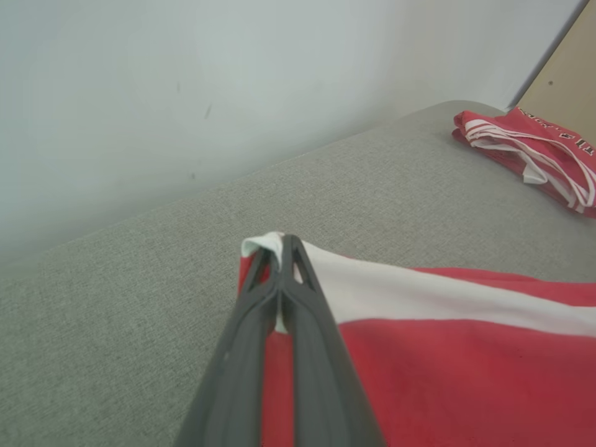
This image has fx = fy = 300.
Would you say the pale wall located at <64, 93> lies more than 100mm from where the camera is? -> Yes
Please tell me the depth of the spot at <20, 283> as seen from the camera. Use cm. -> Approximately 17.5cm
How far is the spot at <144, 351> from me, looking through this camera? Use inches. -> Approximately 6.2in
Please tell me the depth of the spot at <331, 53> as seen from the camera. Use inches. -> Approximately 17.8in
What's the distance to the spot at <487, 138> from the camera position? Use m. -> Approximately 0.381m
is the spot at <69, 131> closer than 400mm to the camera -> Yes
